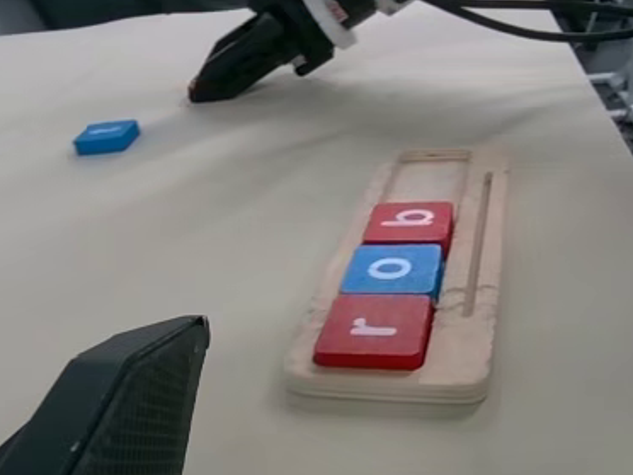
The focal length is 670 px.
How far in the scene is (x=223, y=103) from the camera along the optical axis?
1.499 feet

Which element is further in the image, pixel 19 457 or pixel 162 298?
pixel 162 298

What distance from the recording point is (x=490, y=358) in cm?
18.0

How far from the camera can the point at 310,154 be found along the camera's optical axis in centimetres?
35.4

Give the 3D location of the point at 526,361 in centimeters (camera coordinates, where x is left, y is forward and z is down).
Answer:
(-6.3, 19.2, 3.7)

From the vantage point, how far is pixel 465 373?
17.5 cm

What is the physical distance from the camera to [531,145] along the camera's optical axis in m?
0.324

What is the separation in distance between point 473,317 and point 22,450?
5.92 inches

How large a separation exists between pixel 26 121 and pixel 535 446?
0.445 m

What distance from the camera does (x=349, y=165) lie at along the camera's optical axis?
0.334 metres

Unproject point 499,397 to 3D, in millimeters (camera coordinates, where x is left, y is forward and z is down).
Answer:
(-51, 180, 45)

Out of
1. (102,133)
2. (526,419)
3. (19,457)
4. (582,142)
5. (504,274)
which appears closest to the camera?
(19,457)

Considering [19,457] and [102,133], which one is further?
[102,133]

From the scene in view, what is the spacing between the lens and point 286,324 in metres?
0.231

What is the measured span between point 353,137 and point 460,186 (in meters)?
0.098

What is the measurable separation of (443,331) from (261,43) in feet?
0.937

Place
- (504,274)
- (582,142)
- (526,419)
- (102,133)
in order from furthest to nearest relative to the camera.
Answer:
(102,133) > (582,142) > (504,274) > (526,419)

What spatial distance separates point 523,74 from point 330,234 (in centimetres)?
20.6

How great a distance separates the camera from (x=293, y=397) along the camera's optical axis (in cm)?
19.6

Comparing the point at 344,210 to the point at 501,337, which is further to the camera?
the point at 344,210

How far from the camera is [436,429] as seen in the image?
0.569ft

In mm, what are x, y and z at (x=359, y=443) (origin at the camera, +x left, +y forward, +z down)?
(-12, 174, 55)
